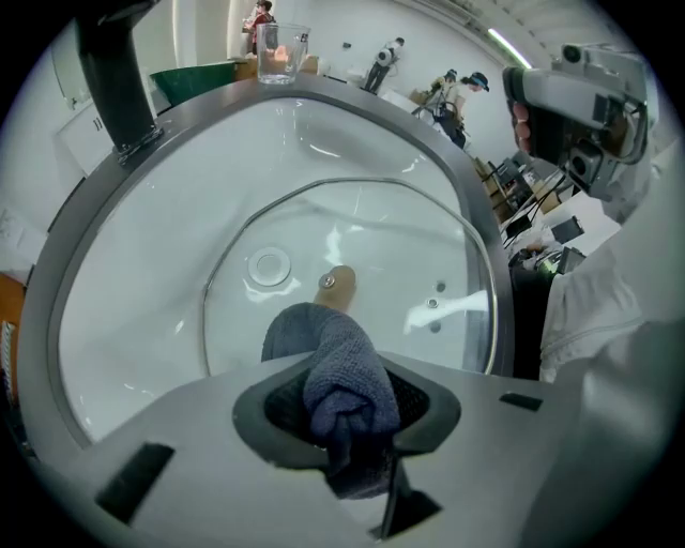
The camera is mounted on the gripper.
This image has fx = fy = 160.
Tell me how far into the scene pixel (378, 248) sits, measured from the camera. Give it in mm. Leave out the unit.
235

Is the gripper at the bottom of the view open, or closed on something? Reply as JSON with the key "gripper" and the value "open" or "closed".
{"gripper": "closed"}

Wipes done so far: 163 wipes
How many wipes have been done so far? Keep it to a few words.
163 wipes

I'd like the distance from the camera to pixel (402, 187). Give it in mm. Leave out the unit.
192

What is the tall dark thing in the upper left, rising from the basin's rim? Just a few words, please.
A black tube-like post

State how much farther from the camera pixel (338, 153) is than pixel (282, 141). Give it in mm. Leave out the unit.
33

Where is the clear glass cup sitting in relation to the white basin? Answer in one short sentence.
The clear glass cup is on the grey rim at the far side of the white basin.

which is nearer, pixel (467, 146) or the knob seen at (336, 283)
knob seen at (336, 283)

